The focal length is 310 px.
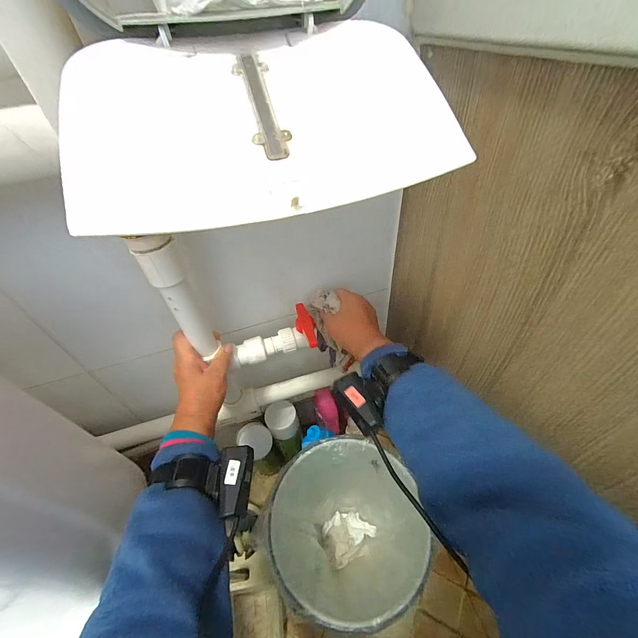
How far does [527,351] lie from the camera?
11.67 inches

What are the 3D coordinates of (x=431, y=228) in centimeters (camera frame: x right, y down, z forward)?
(14.2, -11.4, 39.1)

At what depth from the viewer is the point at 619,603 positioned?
0.164 meters

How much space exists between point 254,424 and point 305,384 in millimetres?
129

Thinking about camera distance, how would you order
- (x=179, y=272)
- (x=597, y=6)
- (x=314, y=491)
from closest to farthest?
(x=597, y=6) < (x=179, y=272) < (x=314, y=491)

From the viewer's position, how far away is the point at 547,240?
0.245 m

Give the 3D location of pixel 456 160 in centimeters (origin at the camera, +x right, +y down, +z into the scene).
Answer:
(7.7, -8.8, 17.2)

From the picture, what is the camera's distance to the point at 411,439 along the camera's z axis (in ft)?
1.008

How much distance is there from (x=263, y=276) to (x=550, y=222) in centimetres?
35.8

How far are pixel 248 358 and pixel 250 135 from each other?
338 millimetres

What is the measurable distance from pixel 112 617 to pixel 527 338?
0.409 meters

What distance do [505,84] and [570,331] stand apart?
0.202 m

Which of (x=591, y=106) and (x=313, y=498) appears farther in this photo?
(x=313, y=498)

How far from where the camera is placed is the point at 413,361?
0.351 metres

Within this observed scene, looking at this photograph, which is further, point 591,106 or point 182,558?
point 182,558

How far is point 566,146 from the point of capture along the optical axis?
0.213 metres

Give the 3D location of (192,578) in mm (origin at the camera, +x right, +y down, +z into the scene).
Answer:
(-107, 220, 261)

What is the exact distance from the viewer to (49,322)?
1.405 feet

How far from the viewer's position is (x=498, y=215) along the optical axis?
28.4 centimetres

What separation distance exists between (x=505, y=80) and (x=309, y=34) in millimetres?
158

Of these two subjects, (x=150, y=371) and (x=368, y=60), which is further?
(x=150, y=371)

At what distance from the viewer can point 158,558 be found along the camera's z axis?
0.261 metres

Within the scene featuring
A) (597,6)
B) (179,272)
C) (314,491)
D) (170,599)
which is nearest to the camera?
(597,6)
